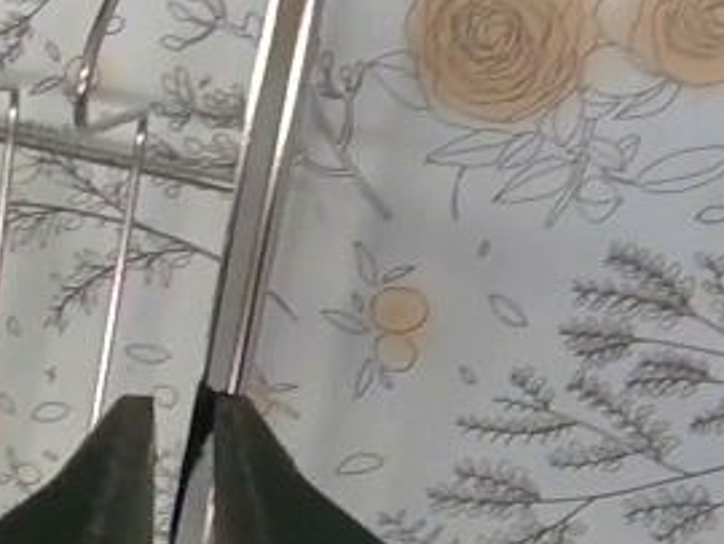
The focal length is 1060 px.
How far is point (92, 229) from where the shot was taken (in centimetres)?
25.4

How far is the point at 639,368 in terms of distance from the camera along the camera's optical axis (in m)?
0.24

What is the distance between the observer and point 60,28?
0.25 m

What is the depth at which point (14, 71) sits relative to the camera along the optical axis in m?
0.25

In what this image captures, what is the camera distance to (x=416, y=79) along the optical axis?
0.785ft

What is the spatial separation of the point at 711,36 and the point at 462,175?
57 millimetres

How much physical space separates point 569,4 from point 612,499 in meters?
0.11

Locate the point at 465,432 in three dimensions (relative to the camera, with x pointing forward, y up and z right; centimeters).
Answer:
(25.1, -3.7, 2.3)

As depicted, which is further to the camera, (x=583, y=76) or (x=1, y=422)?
(x=1, y=422)

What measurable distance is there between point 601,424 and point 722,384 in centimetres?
2.6

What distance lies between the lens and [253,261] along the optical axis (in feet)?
0.82

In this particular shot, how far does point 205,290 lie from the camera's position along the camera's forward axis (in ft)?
0.83

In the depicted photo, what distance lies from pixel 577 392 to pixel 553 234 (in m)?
0.04

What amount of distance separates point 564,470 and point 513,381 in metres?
0.02

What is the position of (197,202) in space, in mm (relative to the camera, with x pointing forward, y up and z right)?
(250, 17, -40)

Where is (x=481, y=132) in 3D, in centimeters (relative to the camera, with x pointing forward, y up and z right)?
(23.9, 3.1, 2.5)

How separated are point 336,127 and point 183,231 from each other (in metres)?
0.04

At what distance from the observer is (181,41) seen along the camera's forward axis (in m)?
0.24

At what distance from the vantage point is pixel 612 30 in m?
0.23
